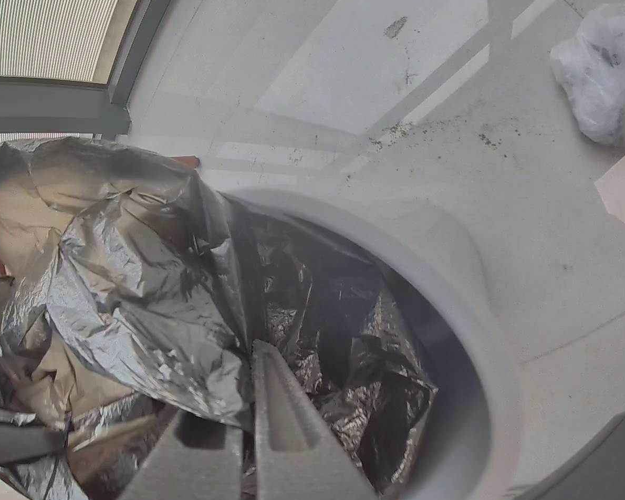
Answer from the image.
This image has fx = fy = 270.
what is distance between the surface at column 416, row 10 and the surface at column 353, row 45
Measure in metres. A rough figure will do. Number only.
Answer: 0.09
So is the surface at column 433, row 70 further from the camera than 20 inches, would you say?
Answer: No
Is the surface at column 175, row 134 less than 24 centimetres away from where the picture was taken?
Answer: No
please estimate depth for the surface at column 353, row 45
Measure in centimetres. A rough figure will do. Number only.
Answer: 29
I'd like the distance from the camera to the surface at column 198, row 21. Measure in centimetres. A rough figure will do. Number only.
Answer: 41
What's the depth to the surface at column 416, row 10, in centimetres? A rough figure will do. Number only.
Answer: 24
